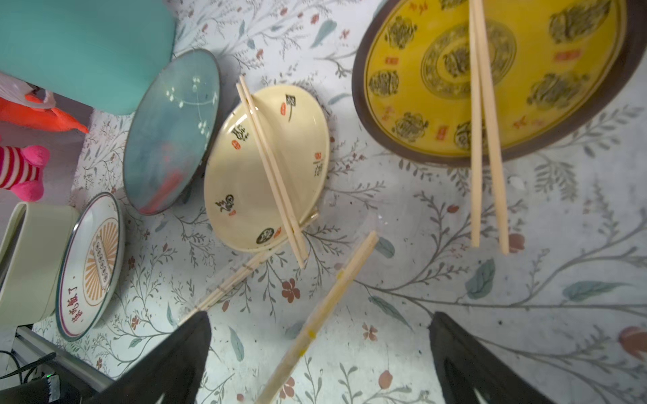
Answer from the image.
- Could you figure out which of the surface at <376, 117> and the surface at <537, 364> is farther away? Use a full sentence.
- Between the surface at <376, 117> and the surface at <537, 364>, the object deeper in the scene is the surface at <376, 117>.
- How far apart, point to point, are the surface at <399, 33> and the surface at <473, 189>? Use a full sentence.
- The segment joining the surface at <399, 33> and the surface at <473, 189> has a length of 13.5 cm.
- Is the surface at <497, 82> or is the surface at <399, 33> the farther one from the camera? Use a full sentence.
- Measured from the camera, the farther of the surface at <497, 82> and the surface at <399, 33> is the surface at <399, 33>.
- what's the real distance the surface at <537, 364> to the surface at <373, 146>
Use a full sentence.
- Going straight from the surface at <537, 364> to the surface at <373, 146> covers 14.9 cm.
